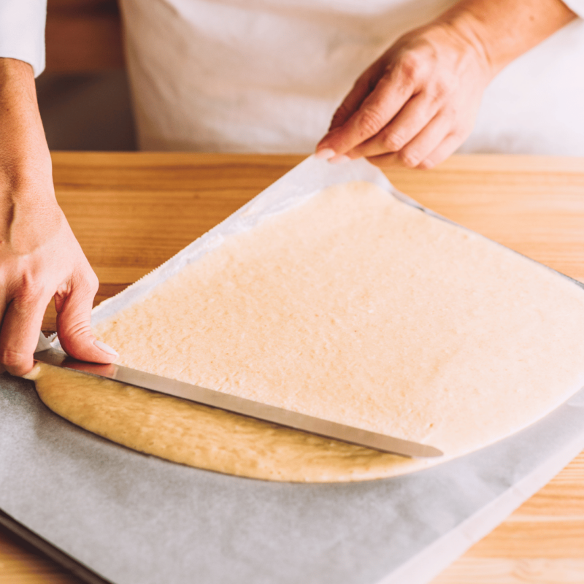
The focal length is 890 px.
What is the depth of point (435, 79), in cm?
65.0
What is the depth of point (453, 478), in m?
0.489
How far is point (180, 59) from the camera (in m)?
0.771
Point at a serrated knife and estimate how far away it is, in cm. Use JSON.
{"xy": [235, 403], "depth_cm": 51.2}
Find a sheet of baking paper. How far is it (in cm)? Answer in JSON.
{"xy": [249, 217], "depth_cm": 66.0}
